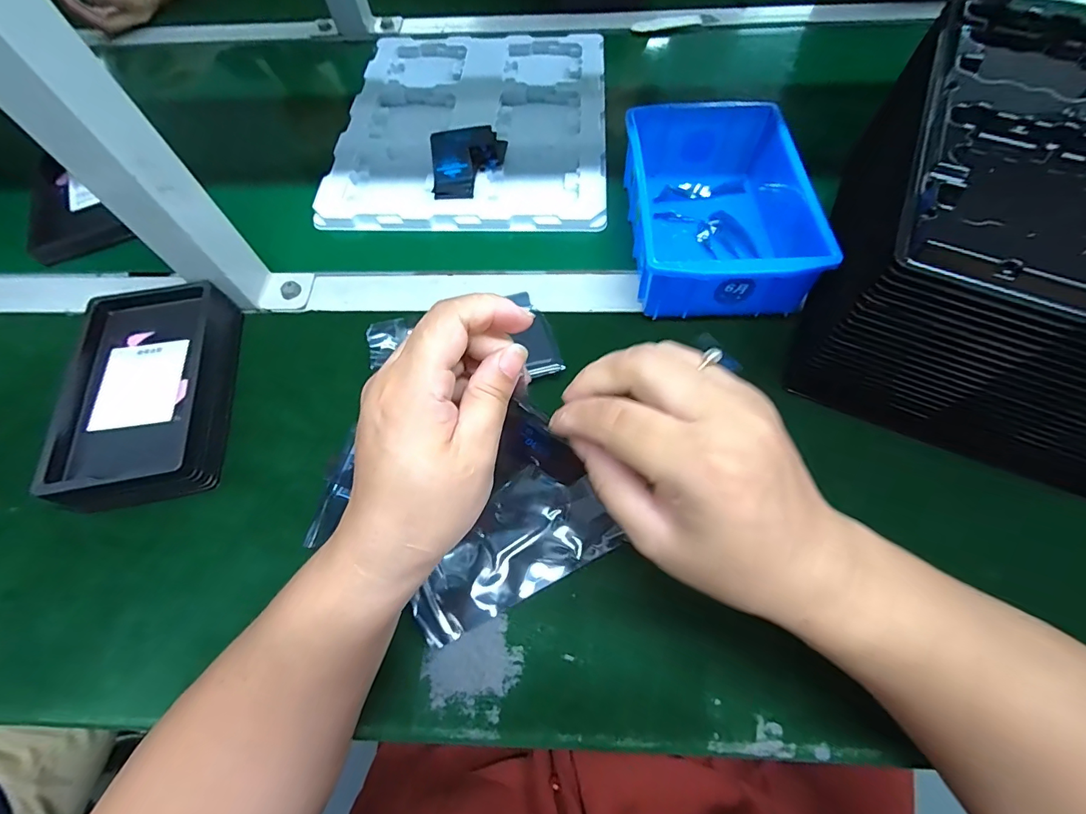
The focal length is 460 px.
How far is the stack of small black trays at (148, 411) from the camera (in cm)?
33.7
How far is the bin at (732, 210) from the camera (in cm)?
38.1
